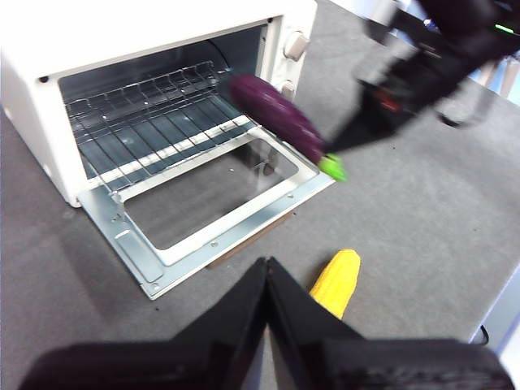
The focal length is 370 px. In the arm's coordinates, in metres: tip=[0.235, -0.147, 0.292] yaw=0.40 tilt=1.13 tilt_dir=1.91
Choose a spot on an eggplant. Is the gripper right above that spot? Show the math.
Eggplant: at (276, 119)
Where the gripper would land: below the image
Offset right in the image ≈ 0.022 m
Offset up in the image ≈ 0.245 m
Image right, in the arm's axes = (cos(yaw), sin(yaw)) = (cos(0.40), sin(0.40)) = (0.921, 0.389)
Image up, in the arm's axes = (-sin(yaw), cos(yaw)) = (-0.389, 0.921)
Move = offset right · image right + offset up · image up = 0.022 · (0.921, 0.389) + 0.245 · (-0.389, 0.921) = (-0.075, 0.234) m
Target = tip + move = (0.235, -0.147) + (-0.075, 0.234) = (0.160, 0.087) m
Distance to move = √((-0.075)² + 0.234²) = 0.246 m
Lined up (within 0.02 m)? 0.246 ≥ 0.02, so no
